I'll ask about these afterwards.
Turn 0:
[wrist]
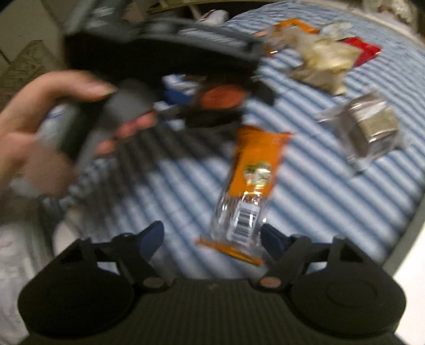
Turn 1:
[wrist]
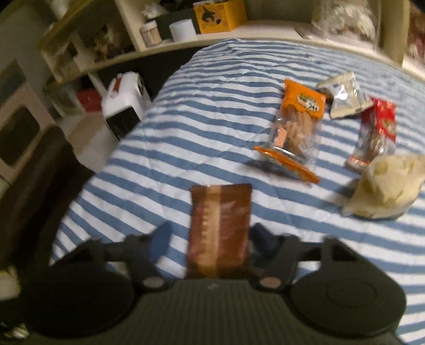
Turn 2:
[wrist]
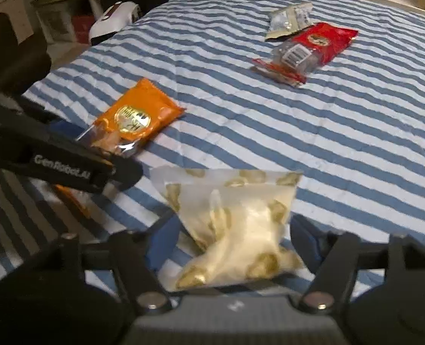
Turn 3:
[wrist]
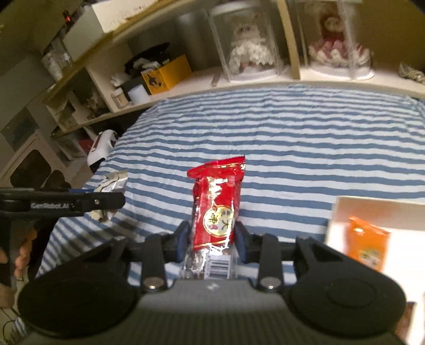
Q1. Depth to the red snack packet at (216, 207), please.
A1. 14.1 centimetres.

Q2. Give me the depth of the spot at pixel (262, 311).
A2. 4.4 centimetres.

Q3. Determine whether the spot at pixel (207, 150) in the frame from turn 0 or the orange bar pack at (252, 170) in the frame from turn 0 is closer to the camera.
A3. The orange bar pack at (252, 170) in the frame from turn 0.

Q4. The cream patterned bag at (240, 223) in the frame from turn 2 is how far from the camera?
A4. 13.3 centimetres.

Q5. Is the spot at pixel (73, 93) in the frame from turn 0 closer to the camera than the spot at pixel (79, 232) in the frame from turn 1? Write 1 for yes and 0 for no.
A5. 1

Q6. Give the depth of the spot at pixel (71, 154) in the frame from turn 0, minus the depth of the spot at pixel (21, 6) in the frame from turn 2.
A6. -86.9 centimetres.

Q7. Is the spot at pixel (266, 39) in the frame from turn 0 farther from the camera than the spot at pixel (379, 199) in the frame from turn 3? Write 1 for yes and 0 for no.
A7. 1

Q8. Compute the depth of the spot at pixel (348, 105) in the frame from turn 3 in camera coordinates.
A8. 29.1 centimetres.

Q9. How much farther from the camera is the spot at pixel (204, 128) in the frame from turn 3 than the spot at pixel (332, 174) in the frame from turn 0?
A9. 20.7 centimetres.

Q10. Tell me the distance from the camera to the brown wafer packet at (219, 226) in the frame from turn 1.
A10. 14.9 centimetres.

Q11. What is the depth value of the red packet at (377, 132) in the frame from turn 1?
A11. 14.5 centimetres.

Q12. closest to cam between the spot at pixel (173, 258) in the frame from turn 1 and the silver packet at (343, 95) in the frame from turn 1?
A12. The spot at pixel (173, 258) in the frame from turn 1.

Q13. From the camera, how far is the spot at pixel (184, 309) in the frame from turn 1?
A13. 4.6 centimetres.

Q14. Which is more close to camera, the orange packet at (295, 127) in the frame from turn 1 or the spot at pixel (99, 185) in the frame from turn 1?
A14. The orange packet at (295, 127) in the frame from turn 1.

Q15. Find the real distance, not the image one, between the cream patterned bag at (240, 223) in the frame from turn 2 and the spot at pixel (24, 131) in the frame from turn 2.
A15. 11.4 centimetres.

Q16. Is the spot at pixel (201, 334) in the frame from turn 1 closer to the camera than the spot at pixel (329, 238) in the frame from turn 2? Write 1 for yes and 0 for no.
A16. 1

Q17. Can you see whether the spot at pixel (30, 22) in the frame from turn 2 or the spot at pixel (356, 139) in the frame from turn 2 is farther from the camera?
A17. The spot at pixel (30, 22) in the frame from turn 2.

